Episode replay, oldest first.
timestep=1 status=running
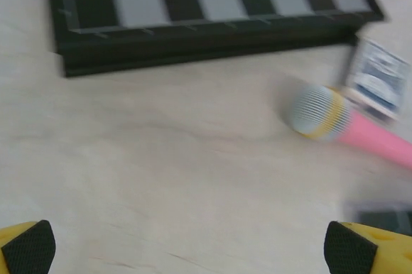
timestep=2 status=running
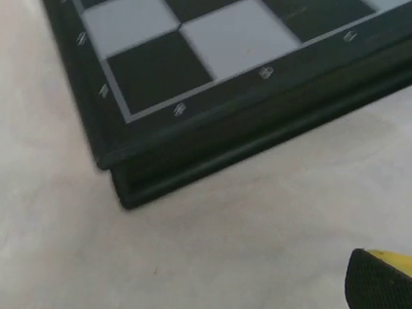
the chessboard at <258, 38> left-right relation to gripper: right
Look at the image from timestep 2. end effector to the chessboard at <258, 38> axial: 0.102 m
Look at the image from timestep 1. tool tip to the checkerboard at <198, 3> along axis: 0.225 m
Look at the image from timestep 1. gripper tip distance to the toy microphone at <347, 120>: 0.222 m
